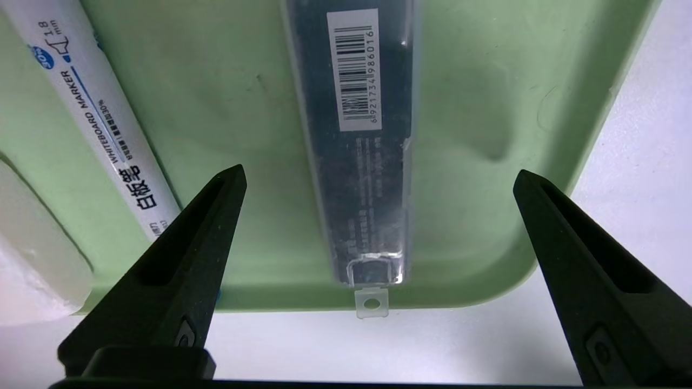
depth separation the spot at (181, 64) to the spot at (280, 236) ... 4.8 cm
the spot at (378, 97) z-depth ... 10.3 cm
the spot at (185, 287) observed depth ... 7.9 cm
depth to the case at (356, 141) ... 11.3 cm
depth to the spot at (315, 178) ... 12.6 cm
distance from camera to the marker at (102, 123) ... 10.8 cm
